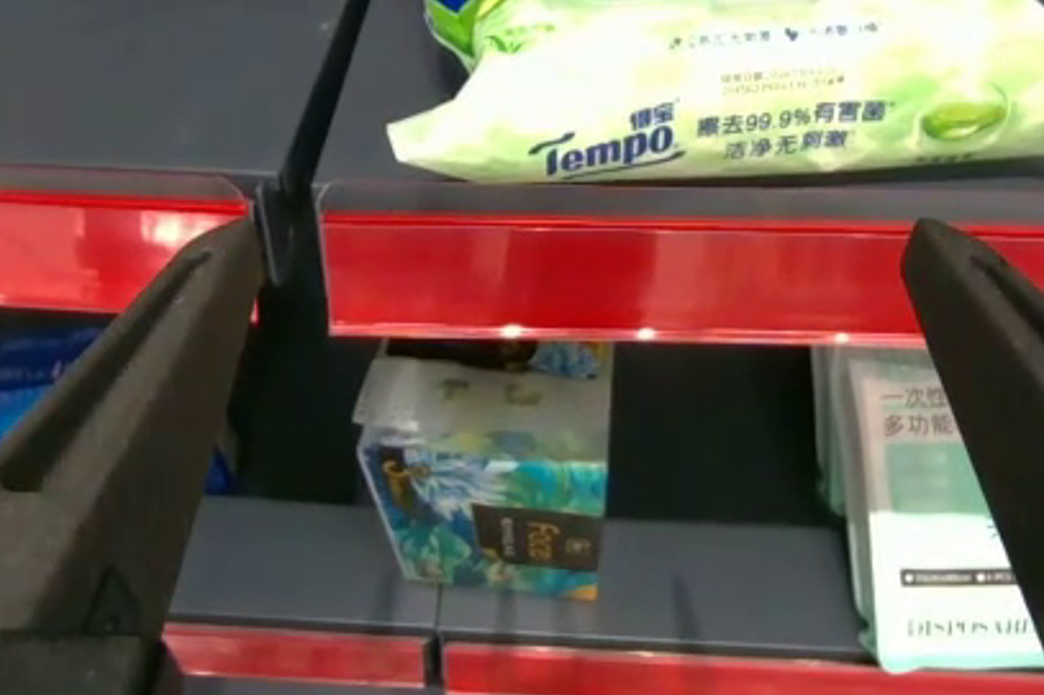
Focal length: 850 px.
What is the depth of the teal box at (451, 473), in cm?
47.3
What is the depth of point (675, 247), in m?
0.237
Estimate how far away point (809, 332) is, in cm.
25.0
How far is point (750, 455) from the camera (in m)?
0.643
